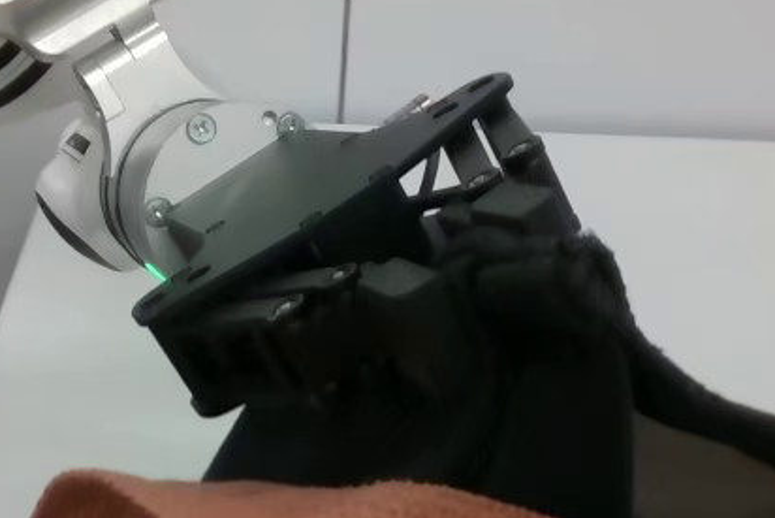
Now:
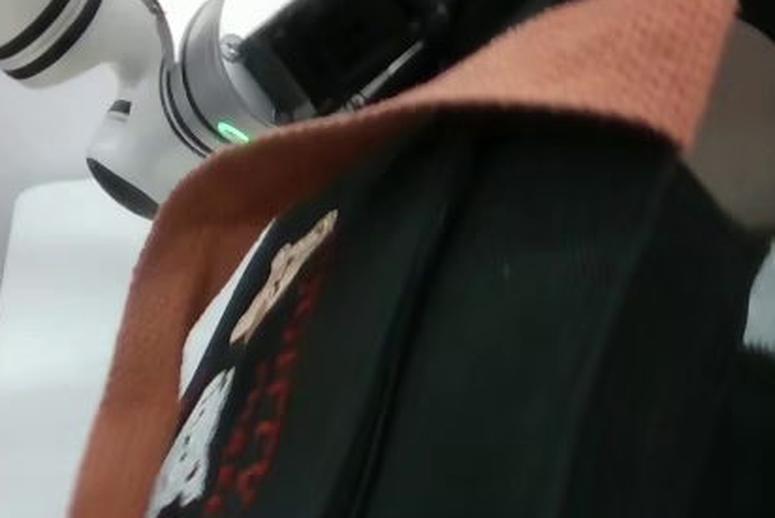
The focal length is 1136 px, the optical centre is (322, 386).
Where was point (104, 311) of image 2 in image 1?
[120, 294]
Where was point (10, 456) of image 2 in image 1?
out of view
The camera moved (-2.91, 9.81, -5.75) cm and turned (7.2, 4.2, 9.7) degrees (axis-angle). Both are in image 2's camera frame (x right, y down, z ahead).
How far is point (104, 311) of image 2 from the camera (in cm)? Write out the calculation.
In image 1: (120, 294)
Lens distortion: small
Without the rotation = (120, 294) rotated by (-7.2, -4.2, -9.7) degrees = (32, 479)
Disparity in y = 479 − 311 = 168 px
Pixels from centre = 479 − 386 = 93 px
Depth = (focal length × move down − pixels from centre × move ahead) ÷ disparity = (1136 × 9.81 − 93 × (-5.75)) ÷ 168 = (11144.16 − (-534.75)) ÷ 168 = 11678.91 ÷ 168 = 69.5 cm
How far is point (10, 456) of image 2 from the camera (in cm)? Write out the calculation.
In image 1: out of view, so can't triangulate
Estimated depth ≈ 57.9 cm
